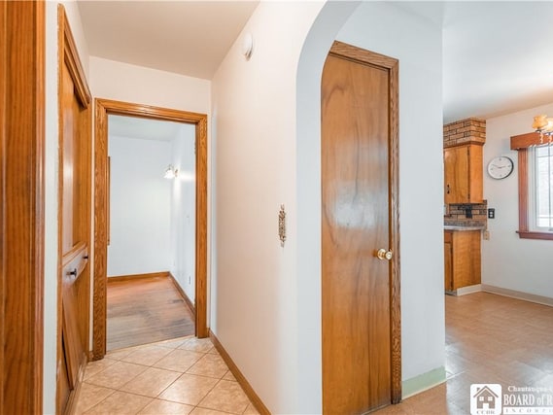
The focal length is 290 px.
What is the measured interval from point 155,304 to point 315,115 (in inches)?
131

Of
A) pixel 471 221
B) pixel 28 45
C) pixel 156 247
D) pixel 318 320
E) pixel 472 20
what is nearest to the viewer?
pixel 28 45

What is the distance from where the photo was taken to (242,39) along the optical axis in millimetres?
1983

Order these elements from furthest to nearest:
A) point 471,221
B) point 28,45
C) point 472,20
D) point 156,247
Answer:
1. point 156,247
2. point 471,221
3. point 472,20
4. point 28,45

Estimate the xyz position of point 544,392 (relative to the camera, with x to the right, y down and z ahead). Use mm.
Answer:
(1742, 1199, 1863)

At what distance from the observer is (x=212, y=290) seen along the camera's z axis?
269 cm

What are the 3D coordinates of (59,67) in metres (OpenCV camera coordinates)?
(-0.95, -0.61, 1.31)

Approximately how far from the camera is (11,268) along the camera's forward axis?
91 cm

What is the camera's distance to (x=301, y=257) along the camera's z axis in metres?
1.28

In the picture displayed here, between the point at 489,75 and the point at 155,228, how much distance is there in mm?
5156

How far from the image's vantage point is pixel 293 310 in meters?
1.30

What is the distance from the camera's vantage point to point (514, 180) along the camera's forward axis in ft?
12.9

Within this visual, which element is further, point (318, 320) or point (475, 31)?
point (475, 31)

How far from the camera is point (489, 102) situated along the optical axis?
3592 mm

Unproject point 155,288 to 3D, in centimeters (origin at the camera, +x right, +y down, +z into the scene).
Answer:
(-182, 122, 449)

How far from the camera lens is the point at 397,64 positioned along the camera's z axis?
1.80m

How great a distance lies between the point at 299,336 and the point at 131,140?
16.0 ft

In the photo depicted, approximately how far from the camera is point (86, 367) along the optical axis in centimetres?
222

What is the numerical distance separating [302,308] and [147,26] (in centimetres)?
203

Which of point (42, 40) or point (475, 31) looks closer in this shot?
point (42, 40)

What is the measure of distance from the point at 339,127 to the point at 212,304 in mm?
1946

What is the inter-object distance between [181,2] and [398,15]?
133 centimetres

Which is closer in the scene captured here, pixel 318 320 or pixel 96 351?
pixel 318 320
